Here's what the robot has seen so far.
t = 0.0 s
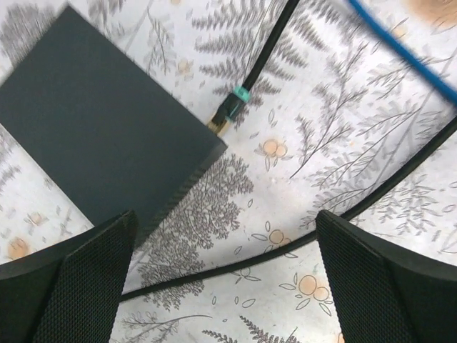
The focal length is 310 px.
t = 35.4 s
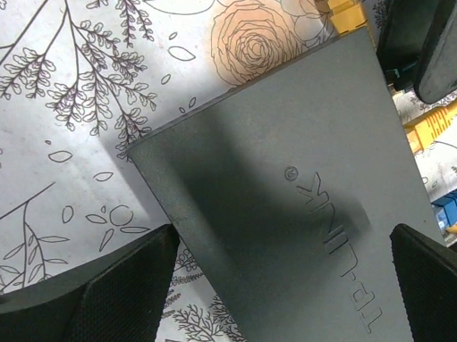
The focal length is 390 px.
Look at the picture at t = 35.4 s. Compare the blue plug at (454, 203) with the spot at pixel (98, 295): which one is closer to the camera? spot at pixel (98, 295)
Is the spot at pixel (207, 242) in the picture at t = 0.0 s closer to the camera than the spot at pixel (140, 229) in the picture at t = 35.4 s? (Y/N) N
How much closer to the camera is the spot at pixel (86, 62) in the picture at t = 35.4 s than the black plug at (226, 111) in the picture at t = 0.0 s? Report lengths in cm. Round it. 6
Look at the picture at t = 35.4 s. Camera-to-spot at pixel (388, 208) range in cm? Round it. 15
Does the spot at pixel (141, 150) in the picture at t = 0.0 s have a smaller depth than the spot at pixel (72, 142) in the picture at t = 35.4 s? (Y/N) N
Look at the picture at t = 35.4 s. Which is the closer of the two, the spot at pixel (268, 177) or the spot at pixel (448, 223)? spot at pixel (268, 177)
